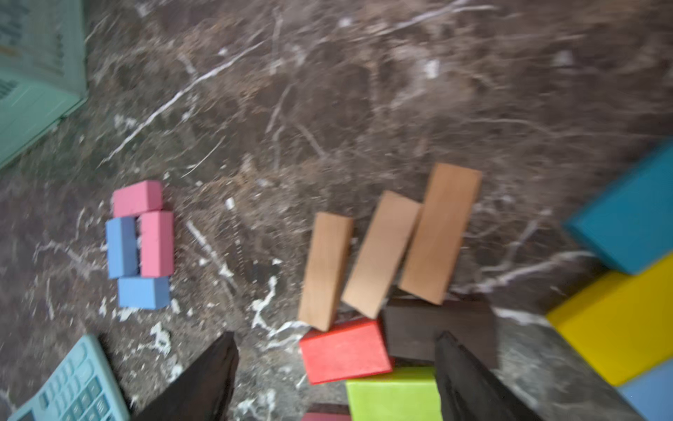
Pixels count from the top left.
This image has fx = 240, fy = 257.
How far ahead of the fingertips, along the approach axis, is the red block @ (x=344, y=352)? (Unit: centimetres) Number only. 3.9
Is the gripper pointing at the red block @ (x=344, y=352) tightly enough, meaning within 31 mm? no
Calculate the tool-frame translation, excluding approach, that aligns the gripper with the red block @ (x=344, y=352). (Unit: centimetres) right 0.6 / down 6.1
